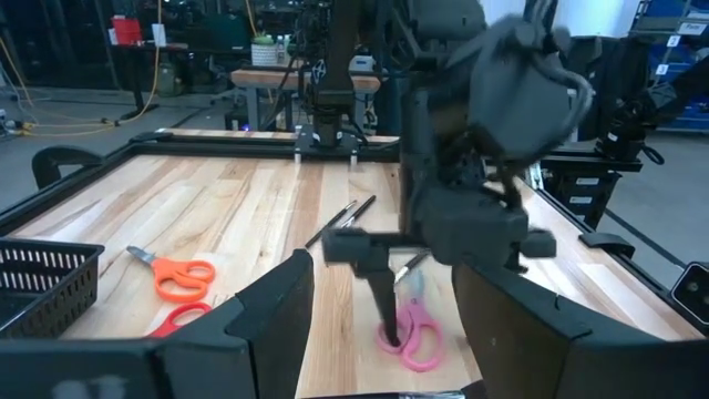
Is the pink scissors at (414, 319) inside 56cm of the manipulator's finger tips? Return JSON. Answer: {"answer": true}
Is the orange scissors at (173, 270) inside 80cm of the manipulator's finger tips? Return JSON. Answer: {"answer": true}
